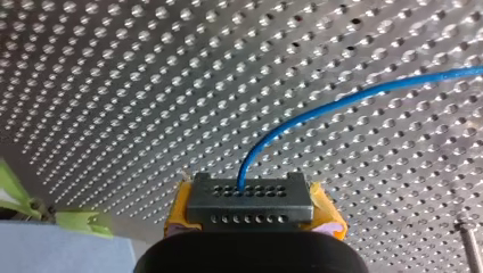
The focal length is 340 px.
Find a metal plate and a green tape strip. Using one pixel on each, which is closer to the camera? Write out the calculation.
Metal plate: at (149, 84), depth ≈ 31.2 cm
Green tape strip: at (84, 222), depth ≈ 51.6 cm
Depths: 31.2 < 51.6
Closer to the camera: metal plate
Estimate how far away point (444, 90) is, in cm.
25.0
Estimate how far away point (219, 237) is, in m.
0.085
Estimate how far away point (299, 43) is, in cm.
25.2
